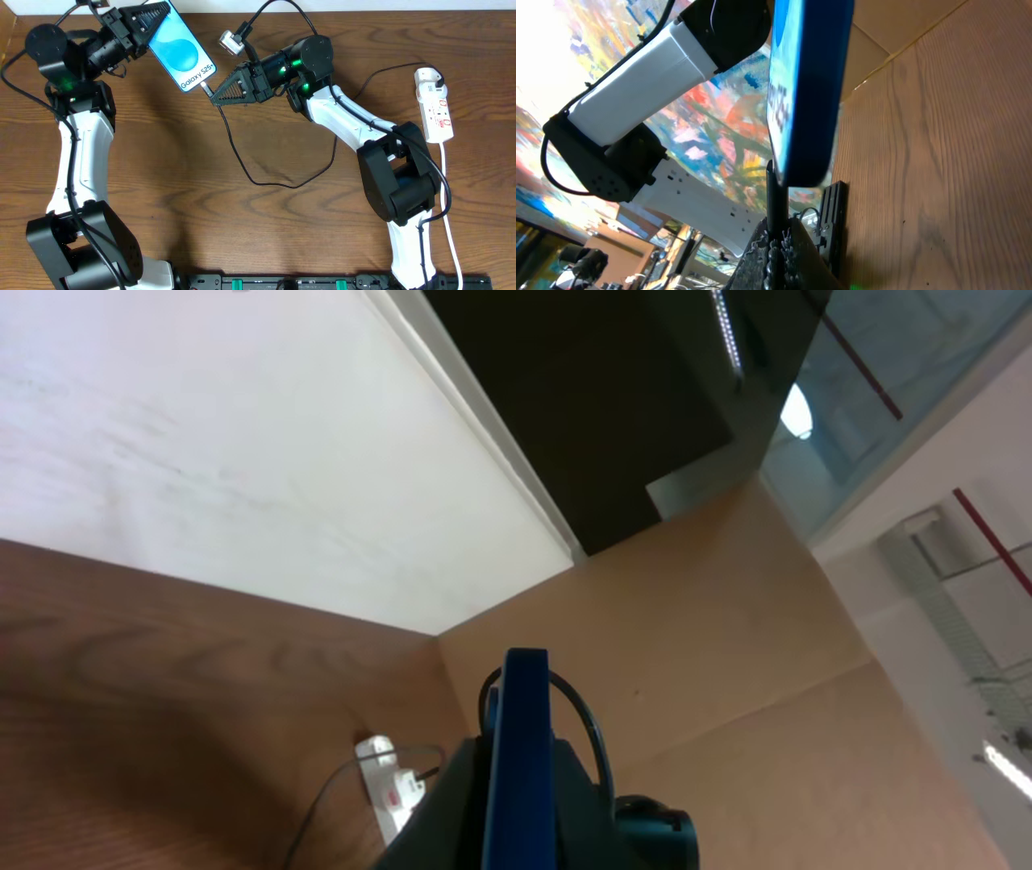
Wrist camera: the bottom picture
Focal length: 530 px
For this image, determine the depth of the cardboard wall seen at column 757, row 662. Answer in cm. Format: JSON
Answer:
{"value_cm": 95.4}
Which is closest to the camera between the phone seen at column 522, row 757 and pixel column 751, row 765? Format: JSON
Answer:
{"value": "phone seen at column 522, row 757"}
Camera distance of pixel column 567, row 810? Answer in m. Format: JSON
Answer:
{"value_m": 0.068}
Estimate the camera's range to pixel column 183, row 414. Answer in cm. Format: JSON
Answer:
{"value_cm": 38.0}
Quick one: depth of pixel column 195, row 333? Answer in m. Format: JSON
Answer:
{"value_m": 0.328}
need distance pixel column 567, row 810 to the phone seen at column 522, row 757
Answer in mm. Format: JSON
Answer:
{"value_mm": 10}
